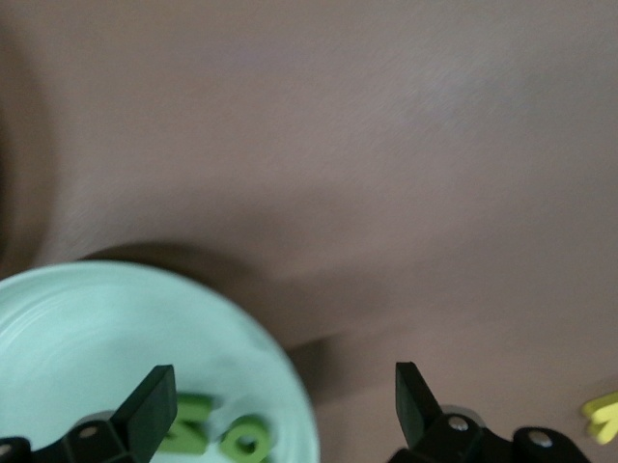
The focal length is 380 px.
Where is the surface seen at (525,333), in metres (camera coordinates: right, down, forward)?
(0.120, 0.056, 0.207)

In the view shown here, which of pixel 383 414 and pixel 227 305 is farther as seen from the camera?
pixel 383 414

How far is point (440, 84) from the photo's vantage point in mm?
184

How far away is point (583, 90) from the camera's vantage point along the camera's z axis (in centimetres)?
18.6

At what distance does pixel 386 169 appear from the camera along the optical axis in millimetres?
190

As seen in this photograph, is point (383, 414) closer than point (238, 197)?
No

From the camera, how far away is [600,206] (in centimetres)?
19.6

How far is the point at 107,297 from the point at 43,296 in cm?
2.9

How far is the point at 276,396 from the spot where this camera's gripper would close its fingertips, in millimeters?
46

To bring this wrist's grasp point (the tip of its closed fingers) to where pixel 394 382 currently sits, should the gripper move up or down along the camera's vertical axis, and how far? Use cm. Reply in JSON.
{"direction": "down", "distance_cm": 2.4}

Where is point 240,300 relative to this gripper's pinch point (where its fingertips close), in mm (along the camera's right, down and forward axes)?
(-26, -24, 35)

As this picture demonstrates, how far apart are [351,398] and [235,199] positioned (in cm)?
12.8

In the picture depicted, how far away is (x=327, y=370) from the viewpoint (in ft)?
0.678

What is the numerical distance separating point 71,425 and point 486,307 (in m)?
0.235

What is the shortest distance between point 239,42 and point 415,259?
14.0cm

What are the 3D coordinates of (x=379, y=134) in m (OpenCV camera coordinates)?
(0.034, -0.049, 0.187)

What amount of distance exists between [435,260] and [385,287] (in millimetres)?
30

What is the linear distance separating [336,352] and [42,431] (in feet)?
0.541

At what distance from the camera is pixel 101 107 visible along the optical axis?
18.1 centimetres

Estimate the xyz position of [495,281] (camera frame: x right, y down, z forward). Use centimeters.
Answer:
(10.0, 2.6, 20.1)

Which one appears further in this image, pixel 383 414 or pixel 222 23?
pixel 383 414

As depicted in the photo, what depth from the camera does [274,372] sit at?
0.196 metres

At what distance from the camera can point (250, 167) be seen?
0.187 meters

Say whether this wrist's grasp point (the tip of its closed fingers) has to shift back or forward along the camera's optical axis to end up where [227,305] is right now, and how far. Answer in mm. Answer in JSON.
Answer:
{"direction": "forward", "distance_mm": 22}

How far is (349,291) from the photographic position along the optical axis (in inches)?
7.86
